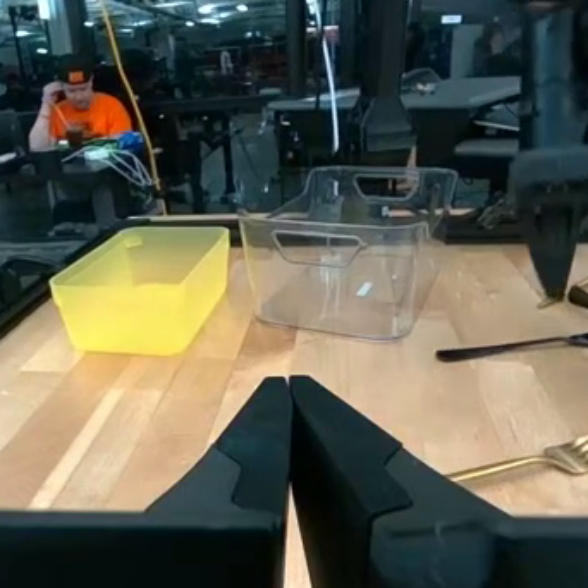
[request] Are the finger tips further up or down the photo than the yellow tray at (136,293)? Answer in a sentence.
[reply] In the photo, the finger tips appear further down.
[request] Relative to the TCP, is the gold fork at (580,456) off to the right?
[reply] yes
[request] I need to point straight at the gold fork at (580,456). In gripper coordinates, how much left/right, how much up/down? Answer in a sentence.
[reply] The in-plane displacement from the gripper axis to the gold fork at (580,456) amounts to 19.9 centimeters right and 14.5 centimeters down.
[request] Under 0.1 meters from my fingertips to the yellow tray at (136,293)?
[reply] no
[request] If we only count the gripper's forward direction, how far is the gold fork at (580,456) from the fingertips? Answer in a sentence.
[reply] The forward offset of the gold fork at (580,456) from the gripper's fingertips along the gripper's pointing direction is 18.5 centimeters.
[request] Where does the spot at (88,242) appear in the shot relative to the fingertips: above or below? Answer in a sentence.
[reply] The spot at (88,242) appears above the fingertips in the shot.
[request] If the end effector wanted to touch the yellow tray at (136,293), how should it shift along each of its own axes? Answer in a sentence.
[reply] Measured from the fingertips in the gripper frame, the yellow tray at (136,293) lies 9.1 centimeters left, 9.7 centimeters down and 34.5 centimeters forward.
